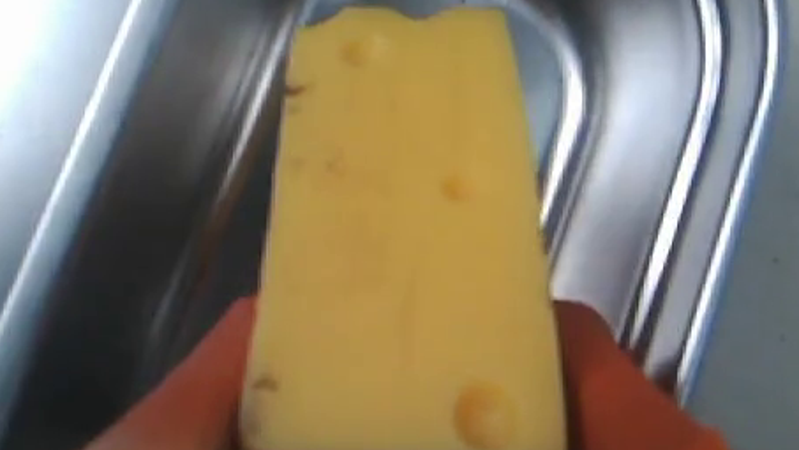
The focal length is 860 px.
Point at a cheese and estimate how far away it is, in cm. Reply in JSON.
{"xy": [406, 240], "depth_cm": 10.5}
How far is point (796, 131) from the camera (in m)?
0.189
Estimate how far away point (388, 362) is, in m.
0.095
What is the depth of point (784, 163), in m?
0.188
